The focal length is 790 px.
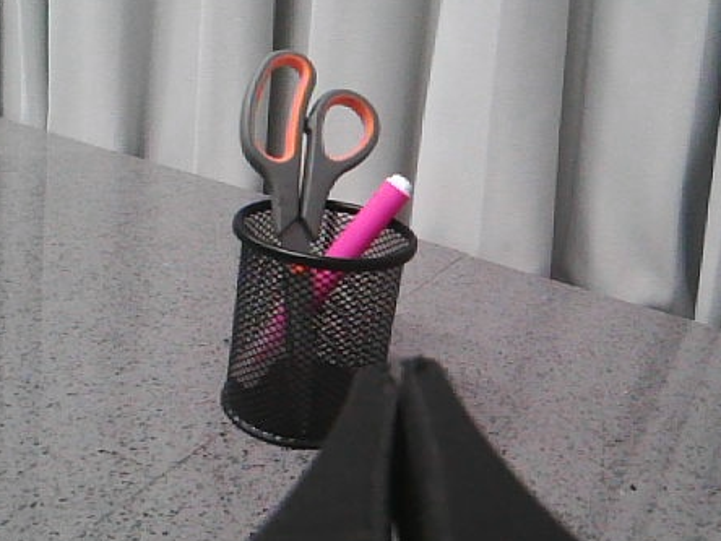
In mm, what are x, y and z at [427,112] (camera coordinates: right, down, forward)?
(58, -135, 674)

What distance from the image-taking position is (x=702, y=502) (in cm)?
38.1

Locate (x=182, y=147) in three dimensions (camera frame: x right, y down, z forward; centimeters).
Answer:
(-18.1, -12.6, 81.7)

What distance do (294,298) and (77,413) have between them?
11.8cm

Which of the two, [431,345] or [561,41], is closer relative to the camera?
[431,345]

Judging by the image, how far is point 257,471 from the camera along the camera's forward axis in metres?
0.362

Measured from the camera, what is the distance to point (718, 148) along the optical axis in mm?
582

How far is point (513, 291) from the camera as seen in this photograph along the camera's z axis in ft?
1.988

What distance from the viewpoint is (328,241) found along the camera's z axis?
1.396 feet

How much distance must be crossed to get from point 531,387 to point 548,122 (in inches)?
9.87

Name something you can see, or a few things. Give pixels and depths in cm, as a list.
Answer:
- bin (310,322): 36.2 cm

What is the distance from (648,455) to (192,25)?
1.925ft

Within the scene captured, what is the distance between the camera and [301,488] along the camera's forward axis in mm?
83

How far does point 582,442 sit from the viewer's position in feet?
1.371

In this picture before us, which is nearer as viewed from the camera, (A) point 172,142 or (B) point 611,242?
(B) point 611,242

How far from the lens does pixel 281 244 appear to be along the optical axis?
0.410 metres

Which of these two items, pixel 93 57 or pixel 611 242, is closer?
pixel 611 242

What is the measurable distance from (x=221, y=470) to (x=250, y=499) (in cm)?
2.3
